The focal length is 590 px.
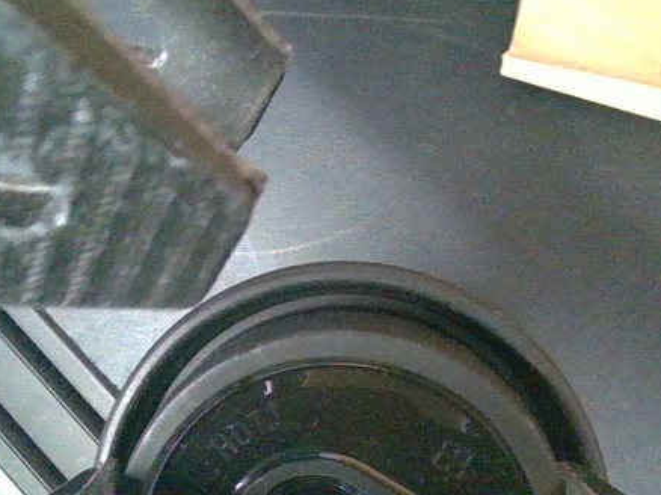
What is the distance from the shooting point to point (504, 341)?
94 mm

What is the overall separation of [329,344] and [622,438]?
153mm

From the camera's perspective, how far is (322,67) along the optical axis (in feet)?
0.706

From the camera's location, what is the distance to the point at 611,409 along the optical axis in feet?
0.629

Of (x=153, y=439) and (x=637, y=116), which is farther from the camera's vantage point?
(x=637, y=116)

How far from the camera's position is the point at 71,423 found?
0.737 ft

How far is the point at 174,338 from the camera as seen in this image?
0.097m

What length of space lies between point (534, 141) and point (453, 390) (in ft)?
0.464

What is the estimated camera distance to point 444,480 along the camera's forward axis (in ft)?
0.276

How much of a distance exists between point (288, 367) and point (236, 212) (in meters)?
0.038

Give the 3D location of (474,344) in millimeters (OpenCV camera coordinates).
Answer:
(23, 16, 95)

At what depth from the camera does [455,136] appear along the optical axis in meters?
0.206

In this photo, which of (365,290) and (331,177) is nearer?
(365,290)

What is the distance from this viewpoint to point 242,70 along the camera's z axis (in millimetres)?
75

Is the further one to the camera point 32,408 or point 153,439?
point 32,408

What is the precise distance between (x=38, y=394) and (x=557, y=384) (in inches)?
8.14

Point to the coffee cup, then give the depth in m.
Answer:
(338, 364), 0.083 m

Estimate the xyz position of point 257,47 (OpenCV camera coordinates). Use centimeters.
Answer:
(-0.9, -2.4, 7.4)
